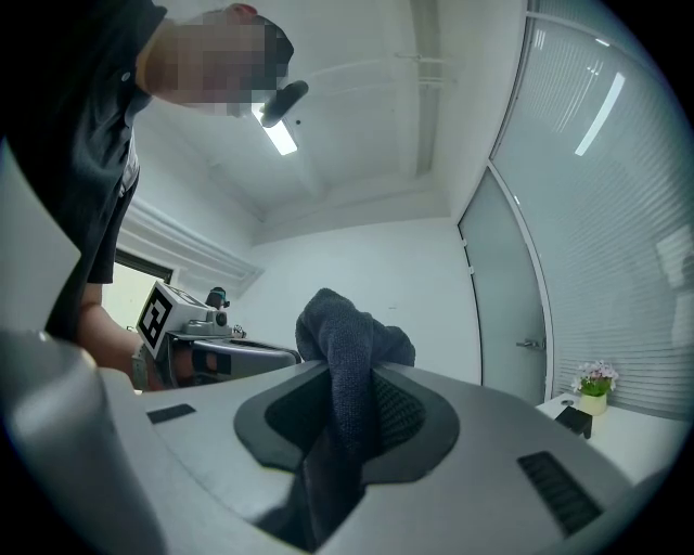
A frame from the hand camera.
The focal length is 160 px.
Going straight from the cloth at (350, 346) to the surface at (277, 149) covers 1.87 m.
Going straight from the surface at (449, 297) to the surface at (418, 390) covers 1.90 m.
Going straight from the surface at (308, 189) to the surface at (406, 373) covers 2.73 m.
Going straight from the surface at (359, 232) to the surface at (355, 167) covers 1.11 m.
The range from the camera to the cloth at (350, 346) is 0.09 m.
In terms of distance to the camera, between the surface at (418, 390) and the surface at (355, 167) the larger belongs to the surface at (355, 167).
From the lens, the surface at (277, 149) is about 1.27 m away.
